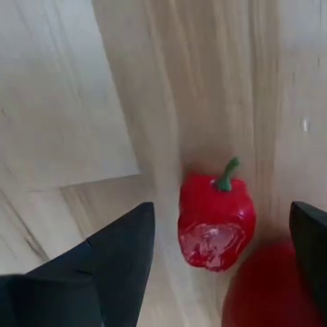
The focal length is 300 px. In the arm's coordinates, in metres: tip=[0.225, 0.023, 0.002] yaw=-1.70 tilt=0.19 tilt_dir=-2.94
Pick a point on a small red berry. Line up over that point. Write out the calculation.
Small red berry: pixel (215, 223)
Spot straight below the gripper: (229, 215)
Error right in the image ≈ -0.005 m
Error up in the image ≈ 0.002 m
Image right, in the arm's axes = (cos(yaw), sin(yaw)) = (cos(-1.70), sin(-1.70)) = (-0.129, -0.992)
Image up, in the arm's axes = (-sin(yaw), cos(yaw)) = (0.992, -0.129)
Move = error right * image right + error up * image up = -0.005 * (-0.129, -0.992) + 0.002 * (0.992, -0.129) = (0.003, 0.005) m
Target = tip + move = (0.225, 0.023) + (0.003, 0.005) = (0.228, 0.028) m
Length of the move = sqrt(0.003^2 + 0.005^2) = 0.006 m
Lined up already (within 0.02 m)? 0.006 < 0.02, so yes
